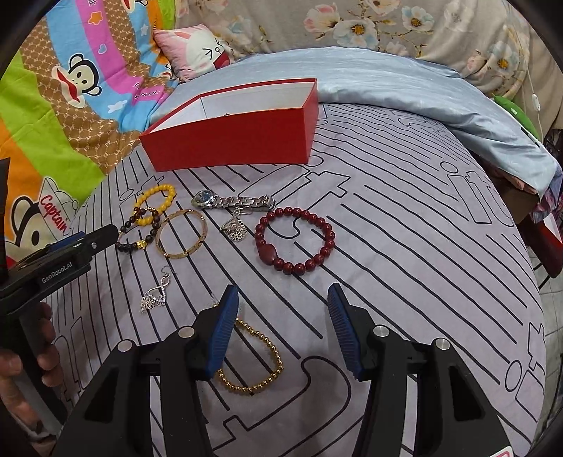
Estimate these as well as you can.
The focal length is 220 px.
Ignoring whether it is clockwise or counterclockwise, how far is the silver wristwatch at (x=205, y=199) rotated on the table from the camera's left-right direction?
approx. 11 degrees
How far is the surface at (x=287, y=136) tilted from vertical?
approx. 1 degree
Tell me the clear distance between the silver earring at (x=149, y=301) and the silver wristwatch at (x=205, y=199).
approx. 6.9 cm
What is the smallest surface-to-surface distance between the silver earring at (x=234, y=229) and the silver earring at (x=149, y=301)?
approx. 5.8 cm
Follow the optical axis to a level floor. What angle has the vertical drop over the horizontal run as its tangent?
approx. 49 degrees
